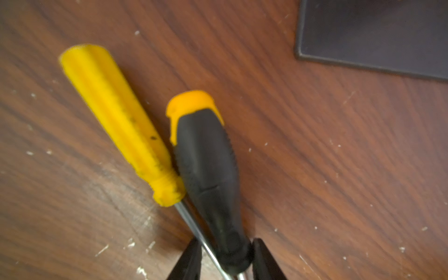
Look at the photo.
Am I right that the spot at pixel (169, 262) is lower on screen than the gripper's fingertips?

yes

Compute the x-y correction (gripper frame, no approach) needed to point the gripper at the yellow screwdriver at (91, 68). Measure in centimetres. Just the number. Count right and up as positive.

[-5.1, 8.7]

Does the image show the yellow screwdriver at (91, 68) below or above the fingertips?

above

